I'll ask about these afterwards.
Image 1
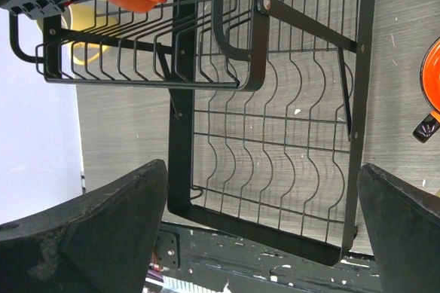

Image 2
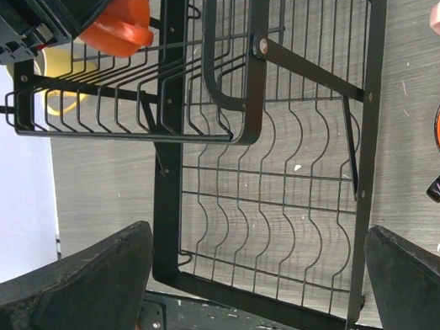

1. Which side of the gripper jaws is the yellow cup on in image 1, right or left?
Left
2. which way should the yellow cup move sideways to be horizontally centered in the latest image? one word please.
Right
